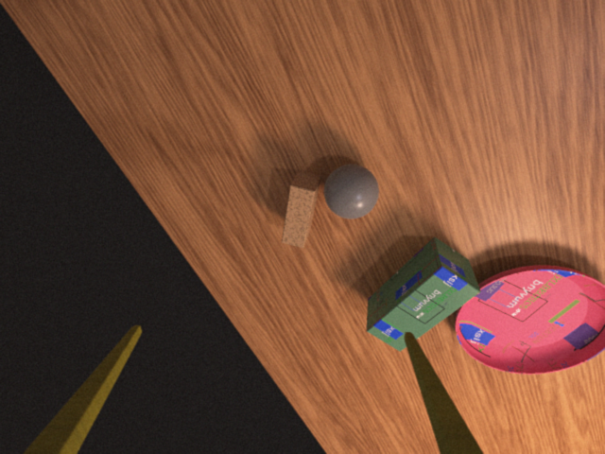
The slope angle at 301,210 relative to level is 0 deg.
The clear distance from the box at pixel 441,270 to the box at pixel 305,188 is 101 mm.
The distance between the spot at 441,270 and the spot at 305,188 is 134 mm.
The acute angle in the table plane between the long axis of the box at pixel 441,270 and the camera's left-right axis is 59 deg.
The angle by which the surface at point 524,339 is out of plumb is 90 deg.
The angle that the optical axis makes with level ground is 58 deg.
